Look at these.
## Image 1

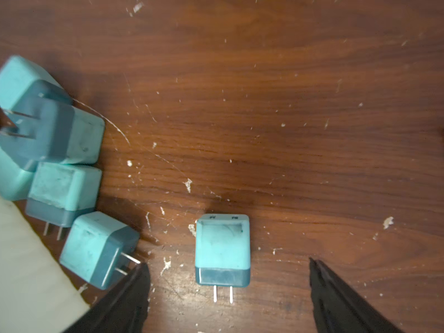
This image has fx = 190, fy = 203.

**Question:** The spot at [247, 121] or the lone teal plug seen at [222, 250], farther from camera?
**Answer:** spot at [247, 121]

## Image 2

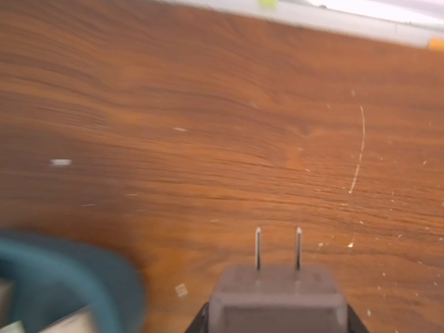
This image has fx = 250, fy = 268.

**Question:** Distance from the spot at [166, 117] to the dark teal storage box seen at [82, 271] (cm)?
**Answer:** 12.1

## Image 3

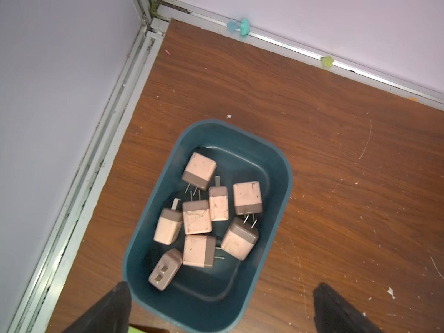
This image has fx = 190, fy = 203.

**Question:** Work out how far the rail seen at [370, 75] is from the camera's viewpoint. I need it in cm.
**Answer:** 37.0

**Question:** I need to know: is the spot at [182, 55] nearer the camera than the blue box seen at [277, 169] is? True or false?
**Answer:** False.

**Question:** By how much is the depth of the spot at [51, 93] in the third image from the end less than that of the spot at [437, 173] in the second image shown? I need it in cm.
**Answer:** 3.7

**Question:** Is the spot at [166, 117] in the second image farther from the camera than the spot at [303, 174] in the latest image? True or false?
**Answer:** False.

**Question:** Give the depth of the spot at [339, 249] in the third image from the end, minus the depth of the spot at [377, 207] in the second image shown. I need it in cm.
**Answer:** -4.2

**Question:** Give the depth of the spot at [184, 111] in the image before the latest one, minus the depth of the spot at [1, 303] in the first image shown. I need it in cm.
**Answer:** 10.0

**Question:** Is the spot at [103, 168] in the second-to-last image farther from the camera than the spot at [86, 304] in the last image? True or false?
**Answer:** False.

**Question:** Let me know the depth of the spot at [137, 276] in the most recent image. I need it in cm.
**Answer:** 24.5

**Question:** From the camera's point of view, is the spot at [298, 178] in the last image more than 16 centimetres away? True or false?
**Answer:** True.

